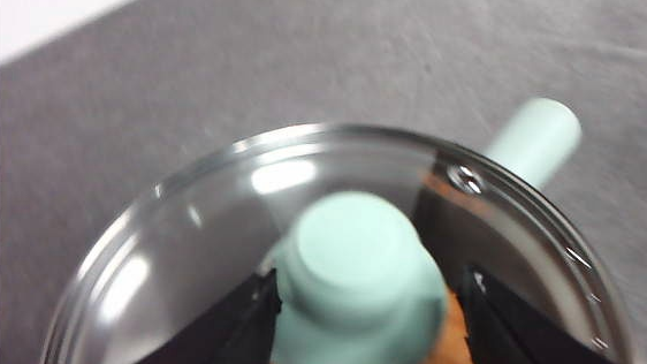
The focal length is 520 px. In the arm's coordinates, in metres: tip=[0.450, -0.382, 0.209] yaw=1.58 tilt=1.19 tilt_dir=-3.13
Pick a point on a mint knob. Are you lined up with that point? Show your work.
Mint knob: pixel (359, 286)
Spot straight below the gripper: (369, 260)
Gap right in the image ≈ -0.002 m
Gap up in the image ≈ -0.018 m
Image right, in the arm's axes = (cos(yaw), sin(yaw)) = (cos(1.58), sin(1.58)) = (-0.009, 1.000)
Image up, in the arm's axes = (-sin(yaw), cos(yaw)) = (-1.000, -0.009)
Move = gap right * image right + gap up * image up = -0.002 * (-0.009, 1.000) + (-0.018) * (-1.000, -0.009) = (0.018, -0.002) m
Goal = tip + move = (0.450, -0.382) + (0.018, -0.002) = (0.468, -0.384) m
Length of the move = sqrt(0.018^2 + (-0.002)^2) = 0.018 m
Lined up (within 0.02 m)? 0.018 < 0.02, so yes
